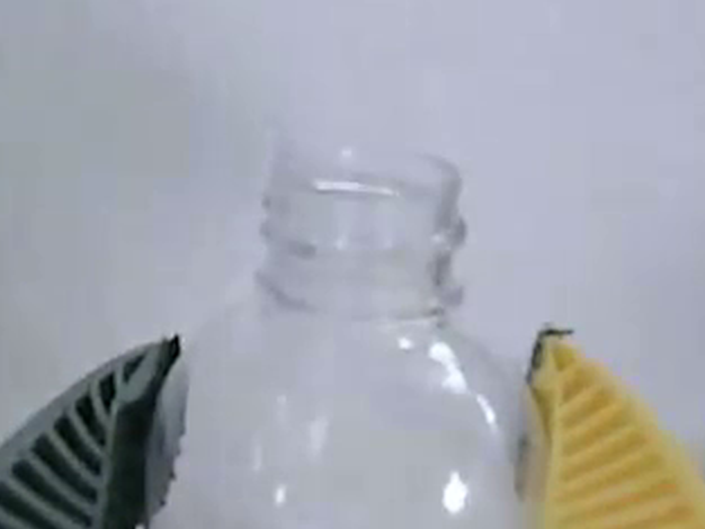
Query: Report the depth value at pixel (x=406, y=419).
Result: Roughly 10.4 centimetres
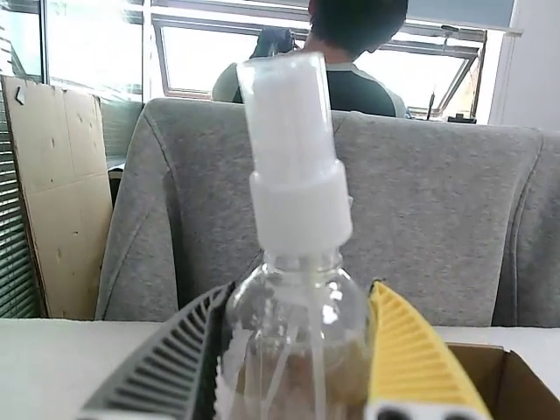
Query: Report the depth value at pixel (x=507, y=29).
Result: Roughly 222.7 centimetres
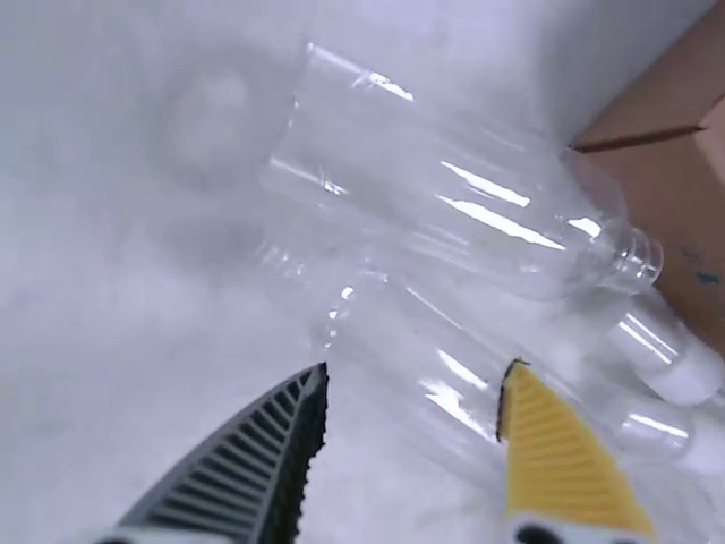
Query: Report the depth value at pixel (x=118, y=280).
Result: Roughly 14.2 centimetres
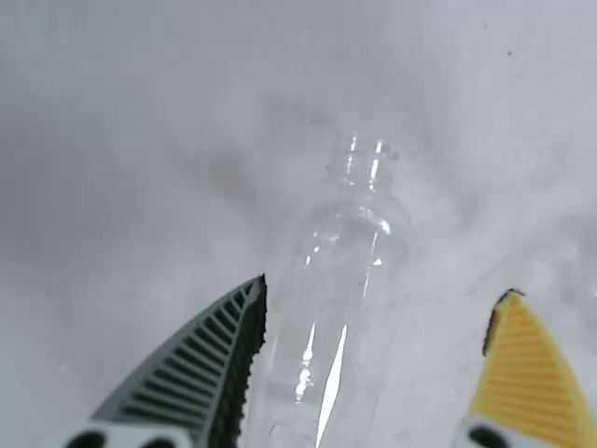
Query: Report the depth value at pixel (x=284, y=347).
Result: Roughly 16.0 centimetres
